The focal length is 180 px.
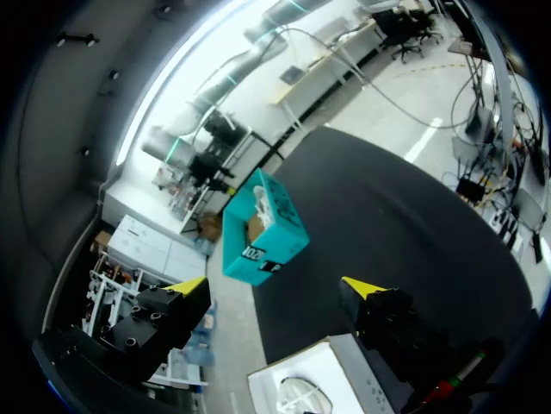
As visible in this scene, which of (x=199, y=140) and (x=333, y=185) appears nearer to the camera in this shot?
(x=333, y=185)

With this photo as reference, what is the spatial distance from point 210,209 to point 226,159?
51.10 inches

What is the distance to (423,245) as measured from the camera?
0.979 feet

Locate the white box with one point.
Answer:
(339,370)

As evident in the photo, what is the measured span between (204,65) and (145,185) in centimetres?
255.8

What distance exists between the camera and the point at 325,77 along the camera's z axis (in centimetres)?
253.8

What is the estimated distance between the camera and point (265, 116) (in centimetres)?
279.2

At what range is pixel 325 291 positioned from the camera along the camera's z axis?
0.44 meters

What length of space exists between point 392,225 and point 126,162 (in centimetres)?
410.8

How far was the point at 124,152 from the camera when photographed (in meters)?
2.26

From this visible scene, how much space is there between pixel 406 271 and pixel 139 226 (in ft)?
11.76

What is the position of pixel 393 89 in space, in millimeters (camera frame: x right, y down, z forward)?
(1535, -1587, 1583)

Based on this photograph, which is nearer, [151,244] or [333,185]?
[333,185]

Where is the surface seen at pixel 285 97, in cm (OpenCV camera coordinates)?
(13.4, -157.8, 215.3)

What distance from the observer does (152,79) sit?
1.70 metres

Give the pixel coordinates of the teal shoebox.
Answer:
(262,228)

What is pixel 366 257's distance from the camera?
403mm

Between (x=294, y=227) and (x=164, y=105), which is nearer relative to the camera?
(x=294, y=227)

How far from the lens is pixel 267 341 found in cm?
48.6
